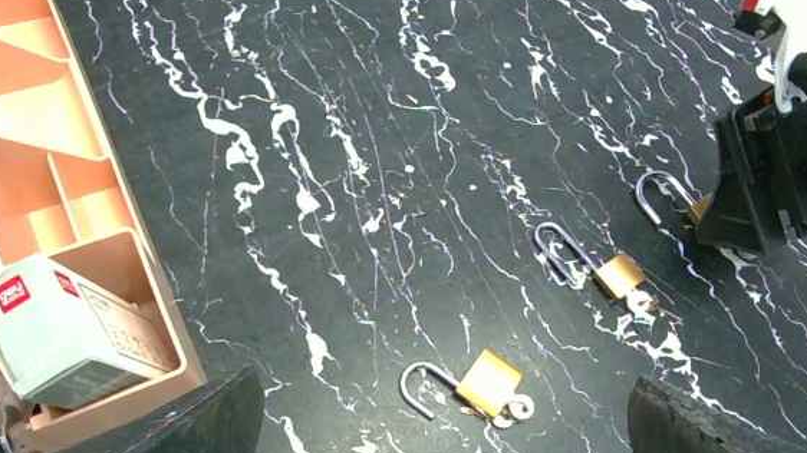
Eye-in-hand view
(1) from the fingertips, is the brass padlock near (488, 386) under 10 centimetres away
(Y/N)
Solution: N
